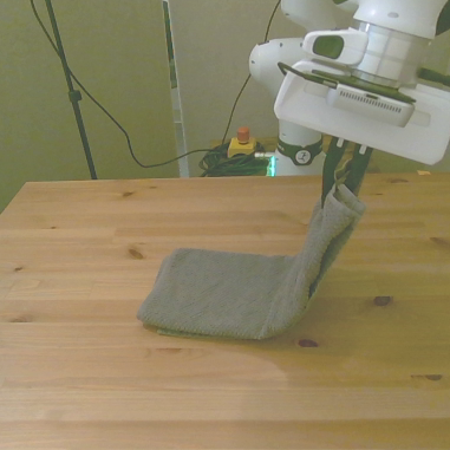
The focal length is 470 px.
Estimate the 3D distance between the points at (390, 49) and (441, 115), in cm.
9.6
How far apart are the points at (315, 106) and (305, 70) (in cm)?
4.3
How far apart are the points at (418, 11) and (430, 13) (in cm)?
1.4
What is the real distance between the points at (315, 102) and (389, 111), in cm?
8.1
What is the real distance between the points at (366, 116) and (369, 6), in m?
0.11
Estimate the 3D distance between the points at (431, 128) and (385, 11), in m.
0.14
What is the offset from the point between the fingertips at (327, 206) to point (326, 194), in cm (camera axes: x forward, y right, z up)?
-1.8, -0.5, 1.4
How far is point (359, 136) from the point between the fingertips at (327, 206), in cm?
10.3
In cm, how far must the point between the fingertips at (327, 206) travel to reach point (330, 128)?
10.6
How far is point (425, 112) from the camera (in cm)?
50.5
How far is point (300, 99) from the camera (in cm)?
53.2
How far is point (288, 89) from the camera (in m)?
0.53
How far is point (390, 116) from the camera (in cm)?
51.4
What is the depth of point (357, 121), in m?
0.53
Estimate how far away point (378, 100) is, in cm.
51.3
